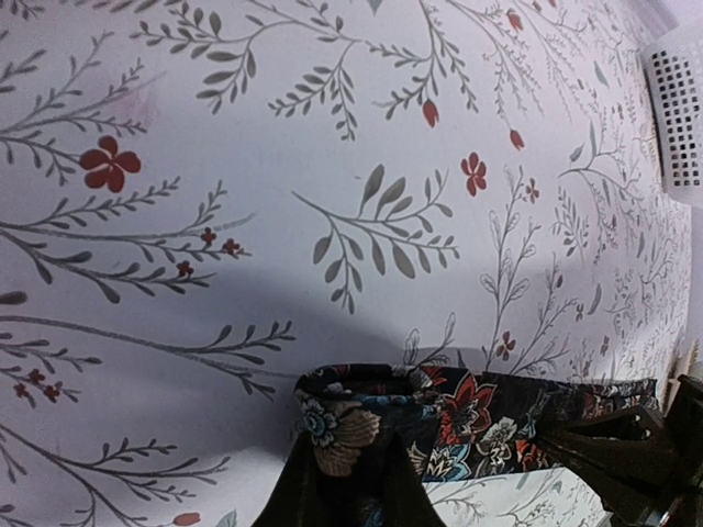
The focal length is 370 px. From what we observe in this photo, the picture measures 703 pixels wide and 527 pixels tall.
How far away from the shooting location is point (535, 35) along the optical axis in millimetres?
173

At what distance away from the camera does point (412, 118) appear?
0.409 ft

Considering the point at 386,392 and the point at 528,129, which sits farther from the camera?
the point at 528,129

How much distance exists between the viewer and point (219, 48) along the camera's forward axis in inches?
3.51

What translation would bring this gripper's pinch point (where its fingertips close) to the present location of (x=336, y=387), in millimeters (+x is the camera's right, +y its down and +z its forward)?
(-4, -16, 7)

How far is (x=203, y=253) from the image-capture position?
0.091 meters

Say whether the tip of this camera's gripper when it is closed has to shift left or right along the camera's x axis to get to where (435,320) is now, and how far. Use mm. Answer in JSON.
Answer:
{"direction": "right", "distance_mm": 32}

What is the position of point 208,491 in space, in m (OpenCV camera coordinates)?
(-0.042, 0.069, 0.092)

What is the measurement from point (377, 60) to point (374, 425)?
0.366 ft

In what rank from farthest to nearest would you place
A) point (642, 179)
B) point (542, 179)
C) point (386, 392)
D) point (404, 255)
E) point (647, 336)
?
point (647, 336) > point (642, 179) > point (542, 179) > point (404, 255) > point (386, 392)

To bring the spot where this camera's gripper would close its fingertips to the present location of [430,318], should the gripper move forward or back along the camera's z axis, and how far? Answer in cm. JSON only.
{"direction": "forward", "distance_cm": 3.9}

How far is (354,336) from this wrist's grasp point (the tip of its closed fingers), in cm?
3.5

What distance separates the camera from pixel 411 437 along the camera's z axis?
0.279ft

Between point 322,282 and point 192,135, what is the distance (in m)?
0.055

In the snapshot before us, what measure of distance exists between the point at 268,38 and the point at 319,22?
2.0 centimetres

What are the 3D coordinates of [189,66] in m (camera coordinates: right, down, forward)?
(-0.043, -0.052, 0.086)

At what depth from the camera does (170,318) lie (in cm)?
8.7

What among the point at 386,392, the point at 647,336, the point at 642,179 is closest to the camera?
the point at 386,392

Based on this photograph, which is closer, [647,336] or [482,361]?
[482,361]

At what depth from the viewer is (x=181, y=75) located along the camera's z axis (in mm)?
85

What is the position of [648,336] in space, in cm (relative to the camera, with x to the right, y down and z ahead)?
(33.4, 8.7, 31.8)

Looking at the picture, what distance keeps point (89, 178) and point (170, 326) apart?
4.3 cm

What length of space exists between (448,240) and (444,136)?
3.9 centimetres

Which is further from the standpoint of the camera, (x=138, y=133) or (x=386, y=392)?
(x=386, y=392)

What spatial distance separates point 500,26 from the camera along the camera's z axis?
15.5 cm

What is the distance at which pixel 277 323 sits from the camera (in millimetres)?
102

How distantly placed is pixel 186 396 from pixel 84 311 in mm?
35
